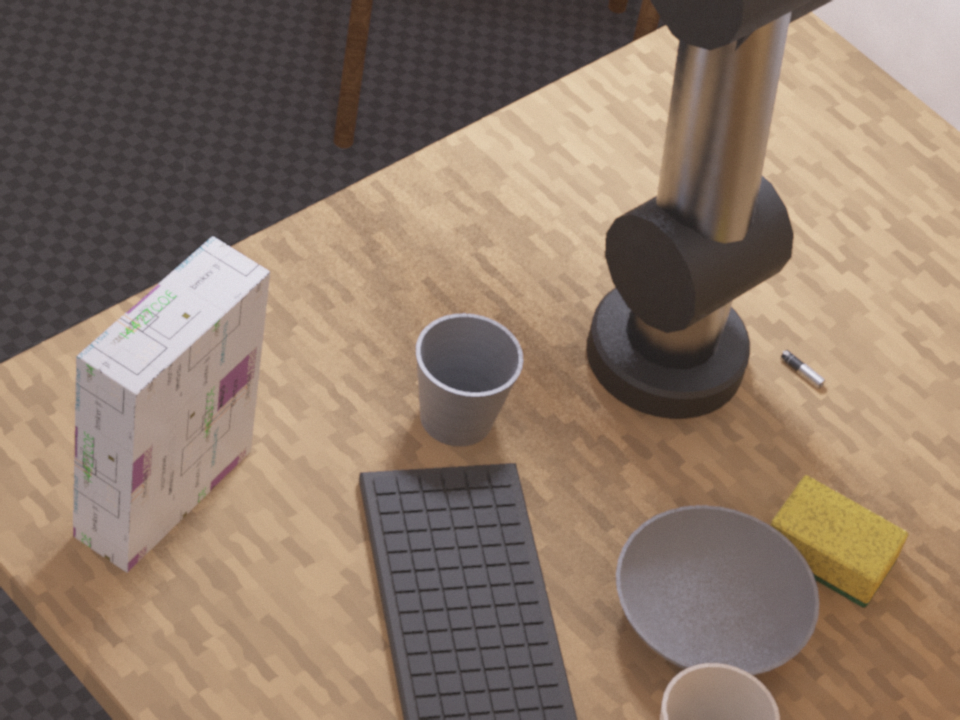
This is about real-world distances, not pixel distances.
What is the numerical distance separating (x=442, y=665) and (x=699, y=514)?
25.5cm

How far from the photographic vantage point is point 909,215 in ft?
7.36

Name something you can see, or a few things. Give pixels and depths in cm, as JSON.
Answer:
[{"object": "battery", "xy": [802, 369], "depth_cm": 208.7}, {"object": "sponge", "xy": [840, 540], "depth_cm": 193.3}]

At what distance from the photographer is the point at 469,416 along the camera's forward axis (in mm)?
1948

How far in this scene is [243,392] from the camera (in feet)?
6.15

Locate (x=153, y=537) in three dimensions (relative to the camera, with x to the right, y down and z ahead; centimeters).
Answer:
(-25.3, 13.8, 187.1)

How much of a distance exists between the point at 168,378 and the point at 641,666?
0.44m

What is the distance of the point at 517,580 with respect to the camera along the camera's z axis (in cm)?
189.0

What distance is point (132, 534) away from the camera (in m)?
1.83

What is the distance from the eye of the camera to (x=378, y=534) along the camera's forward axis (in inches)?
74.94

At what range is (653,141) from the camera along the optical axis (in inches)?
88.95

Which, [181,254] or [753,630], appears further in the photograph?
[181,254]

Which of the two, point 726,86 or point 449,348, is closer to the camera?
point 726,86

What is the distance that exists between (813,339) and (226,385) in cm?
56.7

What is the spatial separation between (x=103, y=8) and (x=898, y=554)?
1.93m

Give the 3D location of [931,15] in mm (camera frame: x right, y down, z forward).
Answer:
(429, -327, 2289)

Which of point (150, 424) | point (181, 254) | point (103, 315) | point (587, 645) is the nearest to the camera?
point (150, 424)

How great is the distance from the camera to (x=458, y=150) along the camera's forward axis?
2.21 metres
